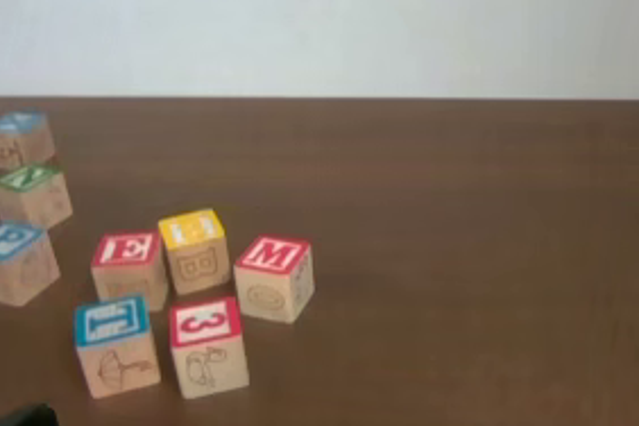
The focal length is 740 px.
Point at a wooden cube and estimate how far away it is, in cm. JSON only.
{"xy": [277, 266], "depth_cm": 36.7}
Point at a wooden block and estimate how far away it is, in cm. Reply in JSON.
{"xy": [116, 352], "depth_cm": 32.3}
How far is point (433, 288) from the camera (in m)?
0.401
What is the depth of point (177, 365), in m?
0.321
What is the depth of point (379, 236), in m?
0.445
